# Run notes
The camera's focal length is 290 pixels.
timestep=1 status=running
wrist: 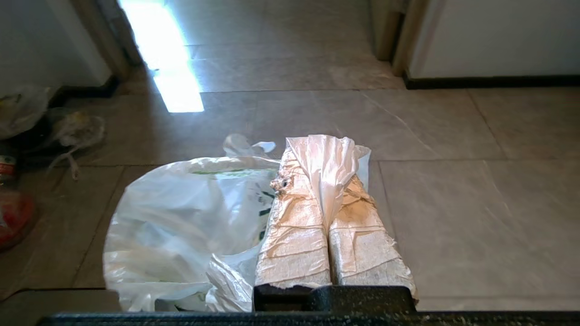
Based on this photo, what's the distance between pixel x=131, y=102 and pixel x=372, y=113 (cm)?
~95 centimeters.
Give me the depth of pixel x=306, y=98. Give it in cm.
~116 centimeters.
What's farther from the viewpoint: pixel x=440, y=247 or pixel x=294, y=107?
Pixel x=294, y=107.
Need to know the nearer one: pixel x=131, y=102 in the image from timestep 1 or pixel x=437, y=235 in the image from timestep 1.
Pixel x=437, y=235 in the image from timestep 1.
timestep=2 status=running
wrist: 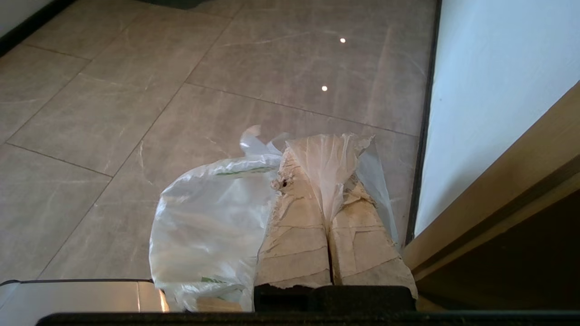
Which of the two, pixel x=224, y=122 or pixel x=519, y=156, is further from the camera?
Pixel x=224, y=122.
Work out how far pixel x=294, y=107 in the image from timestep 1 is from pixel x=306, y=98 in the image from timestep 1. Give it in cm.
~7 centimeters.
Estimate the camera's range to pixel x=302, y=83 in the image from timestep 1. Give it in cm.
~122 centimeters.
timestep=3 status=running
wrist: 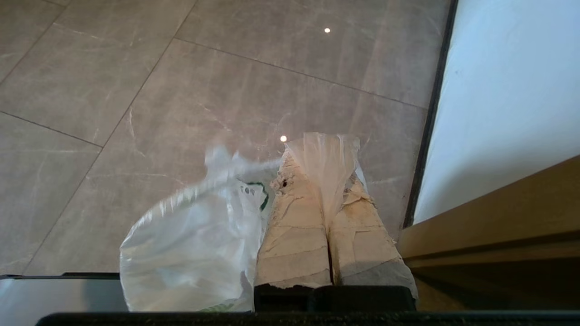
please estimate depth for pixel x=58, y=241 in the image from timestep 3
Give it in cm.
~71 centimeters.
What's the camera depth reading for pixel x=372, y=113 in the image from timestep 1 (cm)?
~109 centimeters.
